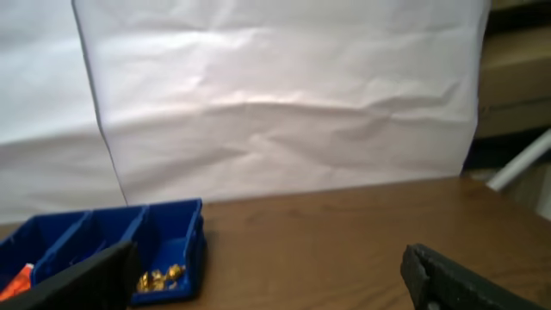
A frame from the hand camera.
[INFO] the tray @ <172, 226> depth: 20.0 inches
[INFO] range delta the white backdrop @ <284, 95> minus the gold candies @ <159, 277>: 5.3 inches
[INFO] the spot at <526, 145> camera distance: 30.4 inches
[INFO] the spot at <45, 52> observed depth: 19.8 inches
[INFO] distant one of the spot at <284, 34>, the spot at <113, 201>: the spot at <113, 201>
